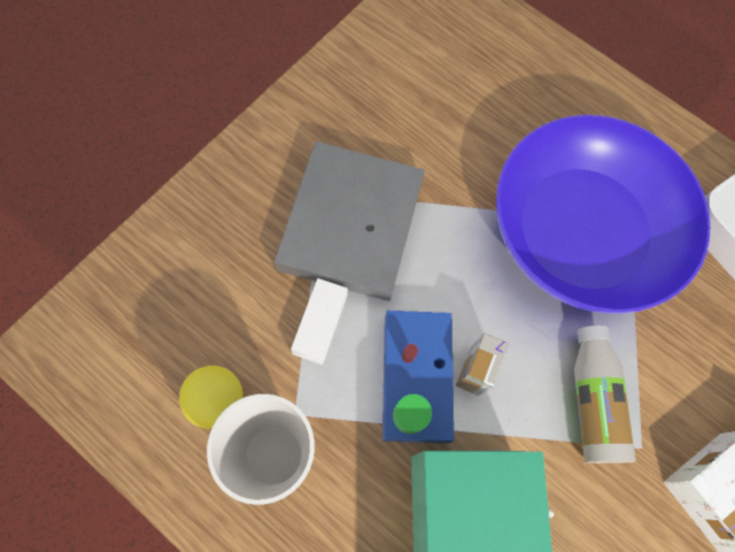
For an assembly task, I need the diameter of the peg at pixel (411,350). 12 mm
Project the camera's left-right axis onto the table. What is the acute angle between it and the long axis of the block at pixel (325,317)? 72 degrees
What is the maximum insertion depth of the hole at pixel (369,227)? 6 mm
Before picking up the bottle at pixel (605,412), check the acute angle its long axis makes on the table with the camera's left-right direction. 90 degrees
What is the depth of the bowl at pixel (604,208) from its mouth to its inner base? 47 mm
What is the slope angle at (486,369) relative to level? 0 degrees
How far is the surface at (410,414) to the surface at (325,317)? 128 mm
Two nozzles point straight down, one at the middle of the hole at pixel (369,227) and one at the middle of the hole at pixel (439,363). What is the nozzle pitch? 155 mm
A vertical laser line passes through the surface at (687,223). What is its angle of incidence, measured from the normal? 55 degrees
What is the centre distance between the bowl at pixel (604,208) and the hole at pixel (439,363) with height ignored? 229 mm
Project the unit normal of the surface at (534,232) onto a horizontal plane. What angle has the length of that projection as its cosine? 90 degrees
